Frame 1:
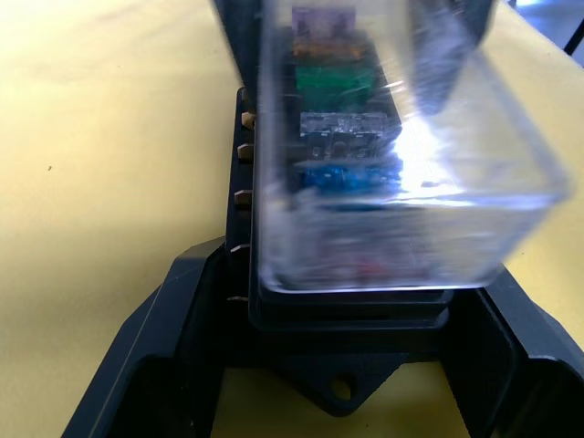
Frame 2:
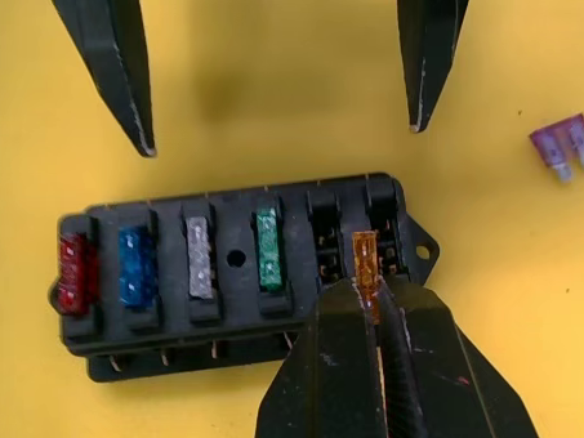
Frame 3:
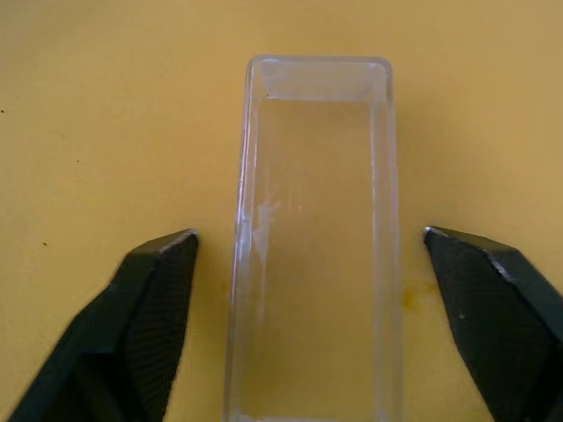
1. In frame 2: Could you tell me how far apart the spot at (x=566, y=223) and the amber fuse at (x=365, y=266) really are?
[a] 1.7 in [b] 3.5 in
b
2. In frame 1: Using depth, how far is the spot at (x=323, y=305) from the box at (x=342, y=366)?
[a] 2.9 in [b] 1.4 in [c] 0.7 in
c
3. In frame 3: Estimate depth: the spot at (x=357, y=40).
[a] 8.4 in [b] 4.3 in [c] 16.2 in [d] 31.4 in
b
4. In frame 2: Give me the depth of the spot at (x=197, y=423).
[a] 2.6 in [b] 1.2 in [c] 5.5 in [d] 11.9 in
c
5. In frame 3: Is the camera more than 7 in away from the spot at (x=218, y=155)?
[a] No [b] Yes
a
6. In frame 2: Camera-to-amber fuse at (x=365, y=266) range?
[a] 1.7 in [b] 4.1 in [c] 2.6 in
b
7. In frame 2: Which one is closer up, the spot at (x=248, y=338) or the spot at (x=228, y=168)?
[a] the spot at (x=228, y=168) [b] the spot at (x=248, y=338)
b
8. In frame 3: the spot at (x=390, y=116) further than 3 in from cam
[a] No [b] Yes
b
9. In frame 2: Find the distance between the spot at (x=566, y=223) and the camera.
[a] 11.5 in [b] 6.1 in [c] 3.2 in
b
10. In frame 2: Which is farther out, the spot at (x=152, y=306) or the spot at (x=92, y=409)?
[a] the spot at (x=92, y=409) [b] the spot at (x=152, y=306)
a
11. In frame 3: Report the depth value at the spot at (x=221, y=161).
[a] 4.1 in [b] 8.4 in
a
